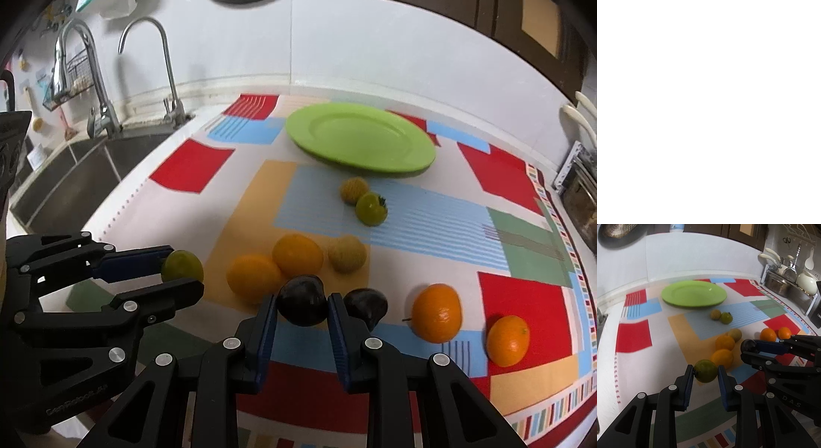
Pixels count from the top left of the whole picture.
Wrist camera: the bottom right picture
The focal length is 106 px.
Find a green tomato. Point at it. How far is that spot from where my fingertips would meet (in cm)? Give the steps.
Where the fingertips would meet: at (705, 368), depth ≈ 13.1 cm
Green tomato: at (706, 371), depth ≈ 10.7 cm
Forward = object depth - fingertip depth = 10.7 - 13.1 = -2.4 cm
Right of the fingertips ≈ 0.1 cm
Down from the fingertips ≈ -0.3 cm
Total distance = √(forward² + right² + down²) = √((-2.4)² + 0.1² + (-0.3)²) = 2.4 cm
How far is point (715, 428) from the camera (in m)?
0.106
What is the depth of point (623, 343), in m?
0.171
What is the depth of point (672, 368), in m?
0.162
